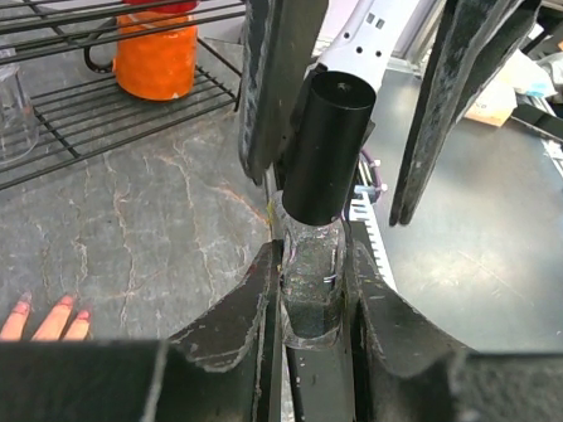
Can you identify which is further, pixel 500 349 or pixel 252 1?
pixel 500 349

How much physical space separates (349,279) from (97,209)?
0.413 metres

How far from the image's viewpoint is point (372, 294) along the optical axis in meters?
0.112

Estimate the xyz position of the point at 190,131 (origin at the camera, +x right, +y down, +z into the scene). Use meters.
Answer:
(-0.106, -0.094, 0.588)

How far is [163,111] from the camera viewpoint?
1.944 feet

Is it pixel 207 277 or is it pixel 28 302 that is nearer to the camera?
pixel 28 302

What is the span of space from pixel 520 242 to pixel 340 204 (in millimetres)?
600

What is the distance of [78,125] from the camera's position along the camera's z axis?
1.781 ft

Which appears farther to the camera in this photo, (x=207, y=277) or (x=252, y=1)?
(x=207, y=277)

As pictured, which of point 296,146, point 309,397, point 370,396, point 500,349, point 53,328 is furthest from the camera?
point 500,349

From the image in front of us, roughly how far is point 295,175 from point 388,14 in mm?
372

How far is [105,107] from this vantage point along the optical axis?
569 millimetres

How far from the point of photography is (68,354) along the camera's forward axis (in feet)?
0.115

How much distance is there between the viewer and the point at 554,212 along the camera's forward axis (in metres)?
0.699

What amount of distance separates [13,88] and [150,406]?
472 mm

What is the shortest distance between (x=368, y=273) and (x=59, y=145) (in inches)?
18.56

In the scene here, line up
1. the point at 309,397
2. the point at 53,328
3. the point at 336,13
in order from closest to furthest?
the point at 53,328 → the point at 309,397 → the point at 336,13

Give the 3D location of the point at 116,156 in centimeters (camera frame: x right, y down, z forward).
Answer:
(-17.4, -5.8, 53.5)

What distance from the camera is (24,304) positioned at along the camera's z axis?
1.342 ft

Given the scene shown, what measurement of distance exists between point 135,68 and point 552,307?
565mm

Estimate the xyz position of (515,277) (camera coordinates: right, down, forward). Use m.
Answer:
(0.291, 0.083, 0.594)

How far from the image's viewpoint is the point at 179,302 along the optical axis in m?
0.456

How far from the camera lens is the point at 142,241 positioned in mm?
482
